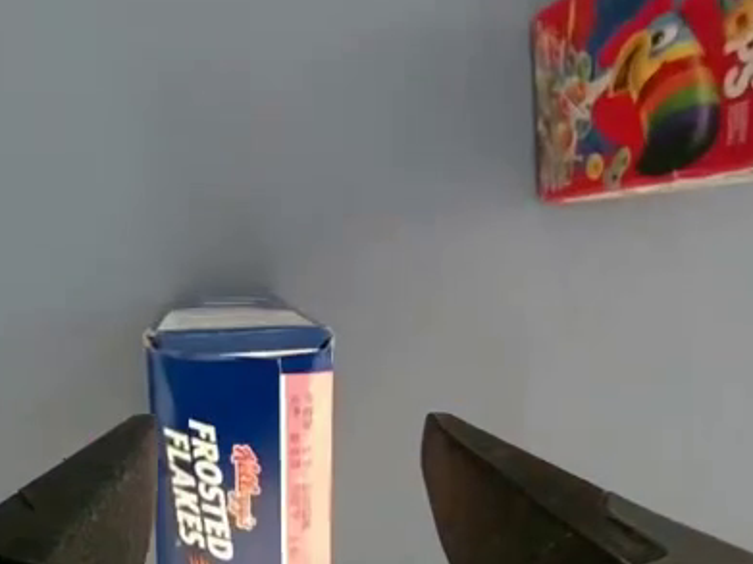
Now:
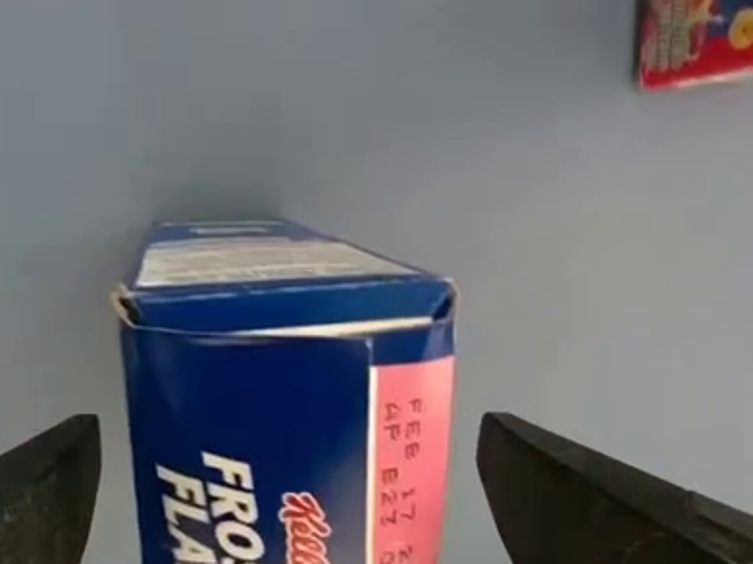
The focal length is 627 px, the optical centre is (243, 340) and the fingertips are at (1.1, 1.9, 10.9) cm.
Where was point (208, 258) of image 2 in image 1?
[206, 317]
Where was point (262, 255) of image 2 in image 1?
[239, 316]
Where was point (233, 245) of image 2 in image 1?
[226, 311]
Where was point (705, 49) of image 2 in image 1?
[574, 178]
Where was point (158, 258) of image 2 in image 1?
[176, 317]
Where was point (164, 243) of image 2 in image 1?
[184, 309]
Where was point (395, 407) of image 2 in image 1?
[296, 398]
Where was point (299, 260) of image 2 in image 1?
[257, 318]
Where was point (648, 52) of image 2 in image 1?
[544, 178]
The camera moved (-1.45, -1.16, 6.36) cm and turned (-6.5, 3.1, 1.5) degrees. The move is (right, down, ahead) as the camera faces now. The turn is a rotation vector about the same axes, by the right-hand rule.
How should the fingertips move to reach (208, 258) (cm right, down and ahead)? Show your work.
Same point in image 1: (206, 317)
Lens distortion: small
With the camera's turn undone = (206, 317) rotated by (6.5, -3.1, -1.5) degrees = (170, 246)
Shift in x = 170 − 208 = -38 px
Pixels from centre = 170 − 243 = -73 px
Depth = (focal length × move right − pixels from centre × move ahead) ÷ shift = (627 × (-1.45) − (-73) × 6.36) ÷ (-38) = (-909.15 − (-464.28)) ÷ (-38) = -444.87 ÷ (-38) = 11.7 cm
Right of the camera = (x − centre x) × depth ÷ focal length = (208 − 243) × 11.7 ÷ 627 = -0.7 cm
Down from the camera = (y − centre y) × depth ÷ focal length = (258 − 340) × 11.7 ÷ 627 = -1.5 cm
Offset = (right, down, depth) − fingertips = (-0.7, -1.5, 11.7) − (1.1, 1.9, 10.9) = (-1.8, -3.4, 0.8) cm
Would the fingertips close on that exact spot? no
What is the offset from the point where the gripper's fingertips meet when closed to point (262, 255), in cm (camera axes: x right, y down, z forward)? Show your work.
Same point in image 1: (239, 316)
Lens distortion: small
With the camera's turn undone = (239, 316) rotated by (6.5, -3.1, -1.5) degrees = (203, 245)
Shift in x = 203 − 262 = -59 px
Pixels from centre = 203 − 243 = -40 px
Depth = (focal length × move right − pixels from centre × move ahead) ÷ shift = (627 × (-1.45) − (-40) × 6.36) ÷ (-59) = (-909.15 − (-254.4)) ÷ (-59) = -654.75 ÷ (-59) = 11.1 cm
Right of the camera = (x − centre x) × depth ÷ focal length = (262 − 243) × 11.1 ÷ 627 = 0.3 cm
Down from the camera = (y − centre y) × depth ÷ focal length = (255 − 340) × 11.1 ÷ 627 = -1.5 cm
Offset = (right, down, depth) − fingertips = (0.3, -1.5, 11.1) − (1.1, 1.9, 10.9) = (-0.8, -3.4, 0.2) cm
Would the fingertips close on that exact spot? no
